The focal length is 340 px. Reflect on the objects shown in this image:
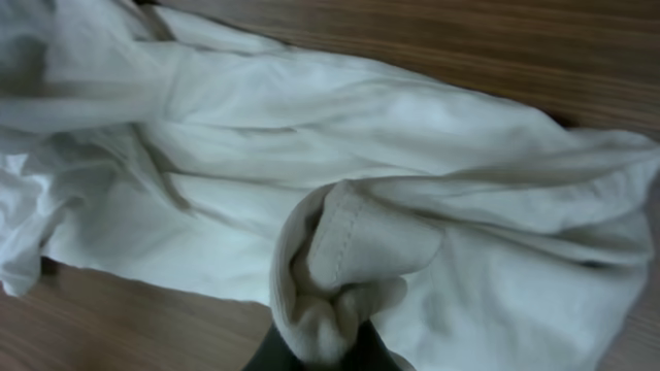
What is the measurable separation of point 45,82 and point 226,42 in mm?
146

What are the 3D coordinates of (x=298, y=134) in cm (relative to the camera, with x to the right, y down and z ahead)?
(-1.7, -3.0, 20.3)

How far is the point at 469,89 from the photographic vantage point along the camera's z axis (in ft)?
0.573

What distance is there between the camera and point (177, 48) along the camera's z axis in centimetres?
20.6

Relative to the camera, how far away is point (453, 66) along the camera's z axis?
17.4 centimetres

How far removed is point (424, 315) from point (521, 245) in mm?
67

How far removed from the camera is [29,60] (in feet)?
0.832

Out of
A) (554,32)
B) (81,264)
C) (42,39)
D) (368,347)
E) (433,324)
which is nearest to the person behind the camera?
(368,347)

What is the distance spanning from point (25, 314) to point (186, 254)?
26.4 cm

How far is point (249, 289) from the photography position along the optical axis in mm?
251

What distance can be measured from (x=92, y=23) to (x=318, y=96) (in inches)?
6.48

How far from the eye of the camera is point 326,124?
19.7cm

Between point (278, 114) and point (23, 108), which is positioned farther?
point (23, 108)

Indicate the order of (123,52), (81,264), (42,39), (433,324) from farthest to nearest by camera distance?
(81,264) > (42,39) > (123,52) > (433,324)

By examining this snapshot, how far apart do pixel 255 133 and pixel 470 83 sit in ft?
0.420

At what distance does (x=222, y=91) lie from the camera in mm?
206

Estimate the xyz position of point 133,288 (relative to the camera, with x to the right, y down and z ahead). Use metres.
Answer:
(-0.174, 0.093, 0.299)

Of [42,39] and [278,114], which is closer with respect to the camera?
[278,114]

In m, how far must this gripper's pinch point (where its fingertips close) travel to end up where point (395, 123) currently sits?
0.119

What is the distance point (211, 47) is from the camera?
20.6cm

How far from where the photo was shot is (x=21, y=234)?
0.967 feet

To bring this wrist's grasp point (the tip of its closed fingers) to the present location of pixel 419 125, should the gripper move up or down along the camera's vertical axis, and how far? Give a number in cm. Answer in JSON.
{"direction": "up", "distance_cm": 6.7}

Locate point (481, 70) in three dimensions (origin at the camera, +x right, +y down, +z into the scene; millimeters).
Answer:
(79, -59, 171)

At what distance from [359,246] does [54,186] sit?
0.996ft

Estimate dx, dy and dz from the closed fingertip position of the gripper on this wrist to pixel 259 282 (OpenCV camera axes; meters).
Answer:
(-0.050, 0.038, 0.152)

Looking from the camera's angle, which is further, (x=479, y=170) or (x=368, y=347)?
(x=479, y=170)

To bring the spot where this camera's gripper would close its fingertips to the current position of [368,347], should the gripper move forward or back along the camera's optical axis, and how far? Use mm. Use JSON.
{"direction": "back", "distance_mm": 33}
